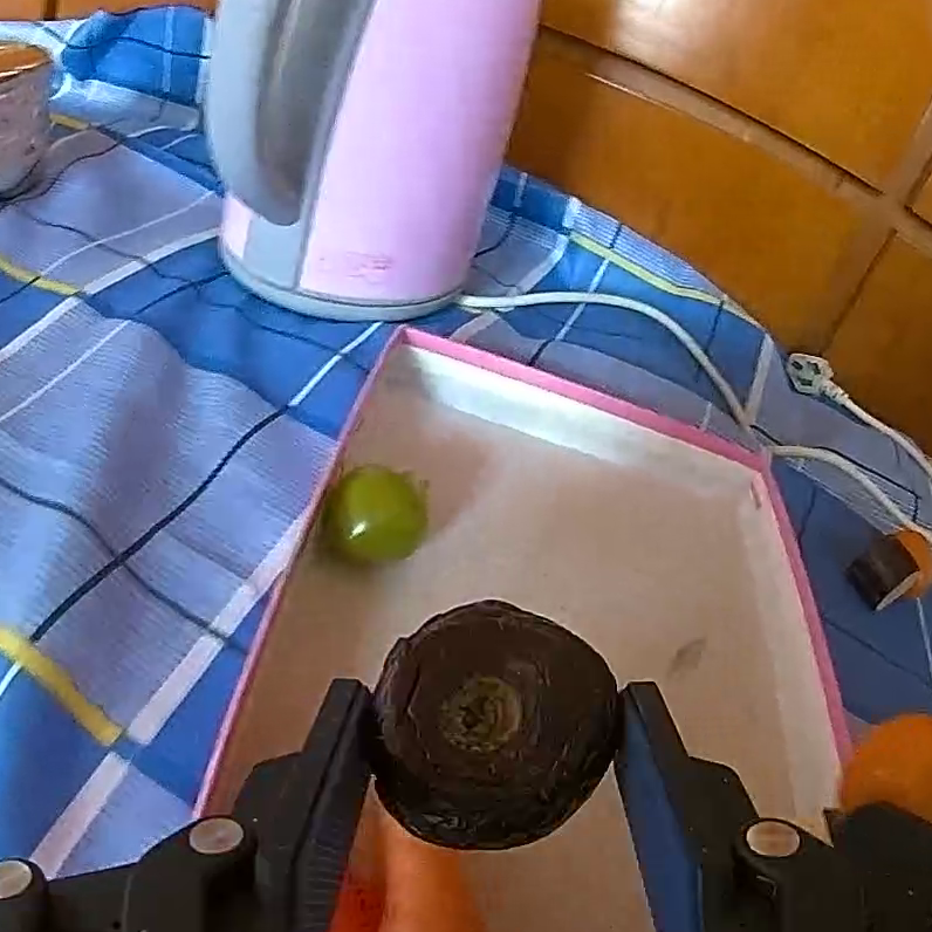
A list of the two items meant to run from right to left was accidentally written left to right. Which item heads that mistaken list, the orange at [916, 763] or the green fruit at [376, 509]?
the green fruit
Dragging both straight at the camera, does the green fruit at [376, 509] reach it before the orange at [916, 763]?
no
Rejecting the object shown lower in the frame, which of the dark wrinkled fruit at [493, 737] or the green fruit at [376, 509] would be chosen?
the green fruit
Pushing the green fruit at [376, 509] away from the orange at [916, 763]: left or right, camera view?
left
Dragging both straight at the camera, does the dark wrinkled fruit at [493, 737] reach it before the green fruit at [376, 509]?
yes
